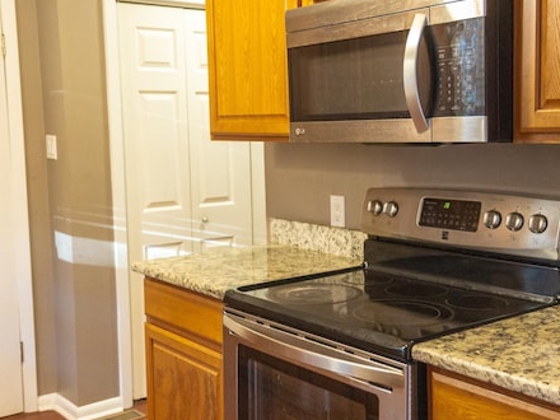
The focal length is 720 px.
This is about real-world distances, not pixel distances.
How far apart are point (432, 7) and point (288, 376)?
93 centimetres

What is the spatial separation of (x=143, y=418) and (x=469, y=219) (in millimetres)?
2104

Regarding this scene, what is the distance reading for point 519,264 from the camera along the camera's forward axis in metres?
1.80

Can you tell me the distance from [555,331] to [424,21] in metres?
0.74

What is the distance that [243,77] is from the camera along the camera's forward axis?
7.62 ft

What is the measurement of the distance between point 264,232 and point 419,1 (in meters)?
2.40

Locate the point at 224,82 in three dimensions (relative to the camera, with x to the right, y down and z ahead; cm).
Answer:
(-18, -43, 241)

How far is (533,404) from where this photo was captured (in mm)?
1259

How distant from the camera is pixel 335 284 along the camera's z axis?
2033mm

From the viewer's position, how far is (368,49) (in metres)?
1.82

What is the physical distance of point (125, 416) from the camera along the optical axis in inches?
135

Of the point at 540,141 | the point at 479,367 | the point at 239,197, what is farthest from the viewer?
the point at 239,197

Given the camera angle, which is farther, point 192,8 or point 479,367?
point 192,8

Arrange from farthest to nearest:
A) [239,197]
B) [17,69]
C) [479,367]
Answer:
[239,197] > [17,69] > [479,367]

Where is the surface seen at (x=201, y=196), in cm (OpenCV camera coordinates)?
(-40, -7, 374)

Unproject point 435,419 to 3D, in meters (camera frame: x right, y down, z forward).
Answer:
(0.31, 0.42, 1.44)

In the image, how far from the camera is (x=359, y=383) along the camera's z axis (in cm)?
153

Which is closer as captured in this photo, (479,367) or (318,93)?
(479,367)

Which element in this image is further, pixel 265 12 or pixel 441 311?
pixel 265 12

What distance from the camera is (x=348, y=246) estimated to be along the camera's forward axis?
240 centimetres

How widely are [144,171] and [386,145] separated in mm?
1628

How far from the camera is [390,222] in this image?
2.14m

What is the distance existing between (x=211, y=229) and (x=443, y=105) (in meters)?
2.30
